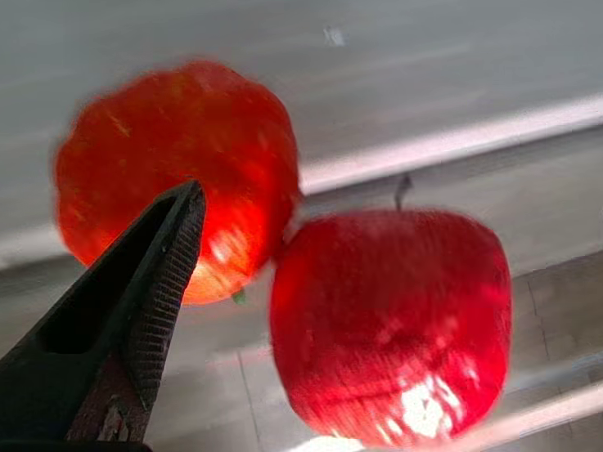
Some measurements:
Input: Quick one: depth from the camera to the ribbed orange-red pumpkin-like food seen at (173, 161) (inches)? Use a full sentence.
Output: The ribbed orange-red pumpkin-like food seen at (173, 161) is at a depth of 6.2 inches.
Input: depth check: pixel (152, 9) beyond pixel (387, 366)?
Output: Yep.
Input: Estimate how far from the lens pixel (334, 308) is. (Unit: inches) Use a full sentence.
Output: The estimated depth of pixel (334, 308) from the camera is 5.6 inches.
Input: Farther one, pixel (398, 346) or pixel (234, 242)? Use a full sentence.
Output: Out of pixel (398, 346) and pixel (234, 242), the one further from the camera is pixel (234, 242).
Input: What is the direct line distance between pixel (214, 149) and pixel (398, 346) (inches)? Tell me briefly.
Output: The distance separating pixel (214, 149) and pixel (398, 346) is roughly 3.0 inches.
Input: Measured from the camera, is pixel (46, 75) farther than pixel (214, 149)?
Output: Yep.
